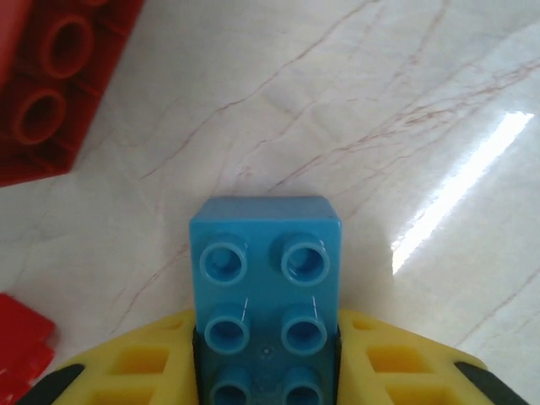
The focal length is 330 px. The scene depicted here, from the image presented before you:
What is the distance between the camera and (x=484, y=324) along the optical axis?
0.091m

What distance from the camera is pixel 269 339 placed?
0.243 feet

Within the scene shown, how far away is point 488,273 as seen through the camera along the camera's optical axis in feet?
0.288

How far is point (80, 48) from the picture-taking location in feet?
0.225

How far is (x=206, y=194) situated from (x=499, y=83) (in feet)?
0.249

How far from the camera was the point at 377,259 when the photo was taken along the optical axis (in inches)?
3.51

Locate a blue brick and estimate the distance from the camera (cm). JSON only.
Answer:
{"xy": [266, 279], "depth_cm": 7.1}

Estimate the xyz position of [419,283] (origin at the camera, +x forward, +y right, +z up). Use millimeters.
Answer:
(90, 42, -22)

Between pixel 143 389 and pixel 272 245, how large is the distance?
0.035 meters

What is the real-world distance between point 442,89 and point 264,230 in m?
0.054

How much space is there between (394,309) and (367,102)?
5.6 cm

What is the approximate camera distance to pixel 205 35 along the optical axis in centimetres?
7.9

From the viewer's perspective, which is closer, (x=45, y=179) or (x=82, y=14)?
(x=82, y=14)

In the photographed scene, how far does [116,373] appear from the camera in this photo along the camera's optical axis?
0.199 ft

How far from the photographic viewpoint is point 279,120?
82 millimetres

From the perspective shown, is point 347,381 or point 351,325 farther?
point 351,325

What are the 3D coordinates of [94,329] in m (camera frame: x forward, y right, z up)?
(0.101, -0.052, -0.039)
